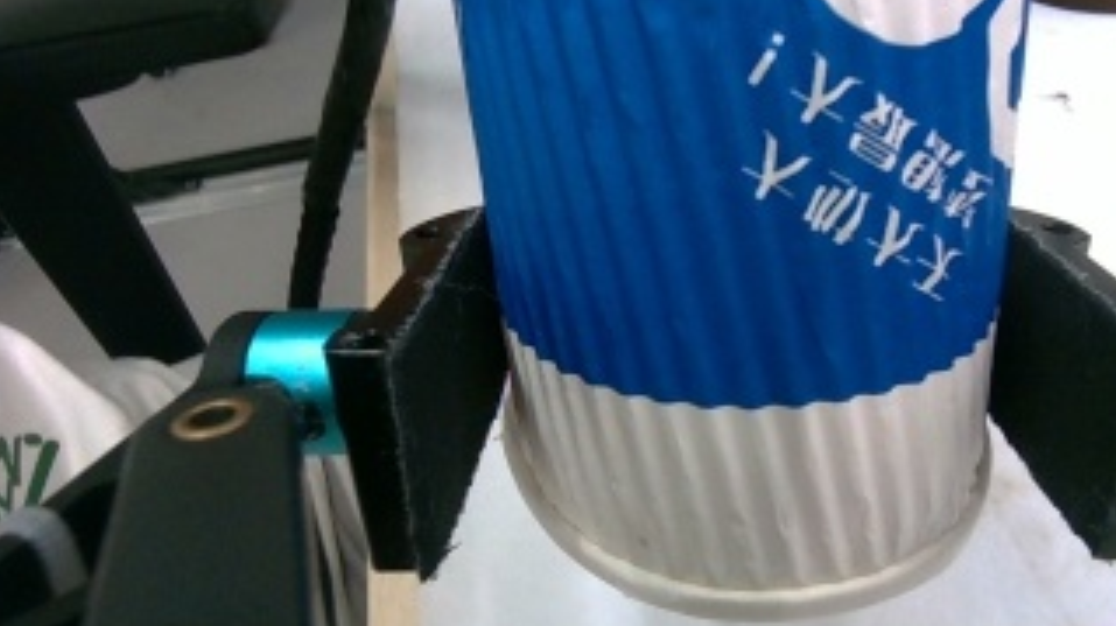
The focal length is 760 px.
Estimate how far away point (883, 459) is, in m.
0.084
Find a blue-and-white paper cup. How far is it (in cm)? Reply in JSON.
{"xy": [743, 40], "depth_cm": 6.5}
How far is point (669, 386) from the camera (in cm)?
8.0
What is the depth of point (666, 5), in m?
0.065
